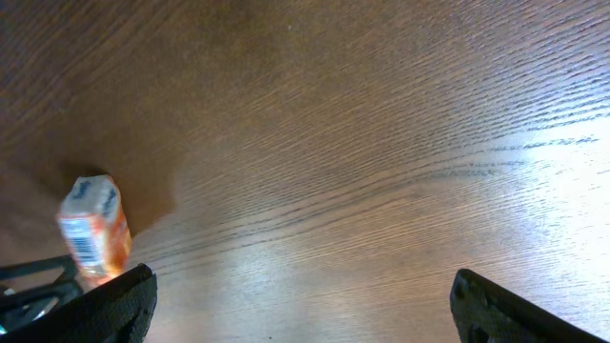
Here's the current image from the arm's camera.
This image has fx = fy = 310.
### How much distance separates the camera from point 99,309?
0.069 m

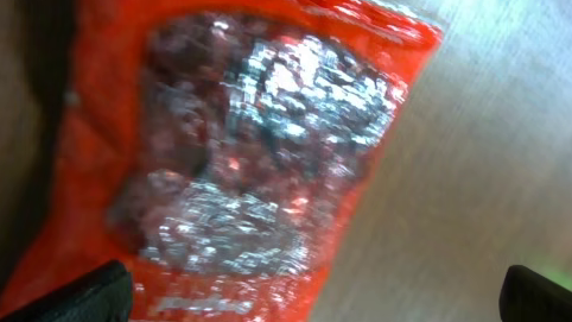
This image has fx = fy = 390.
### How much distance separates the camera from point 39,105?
0.119 m

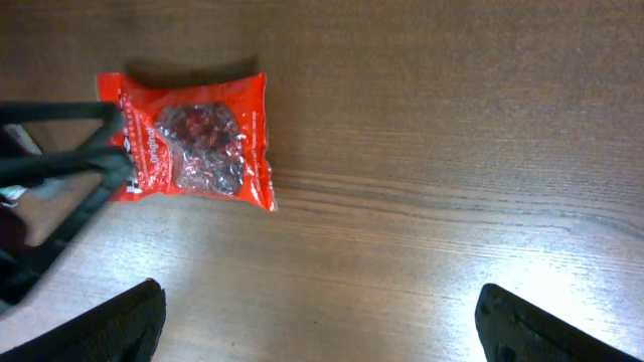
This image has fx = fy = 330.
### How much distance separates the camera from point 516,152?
0.242 m

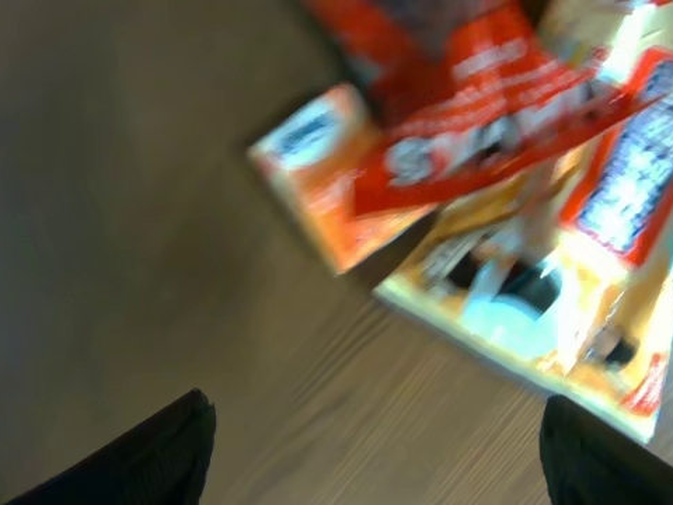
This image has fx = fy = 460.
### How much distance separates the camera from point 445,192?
0.165 m

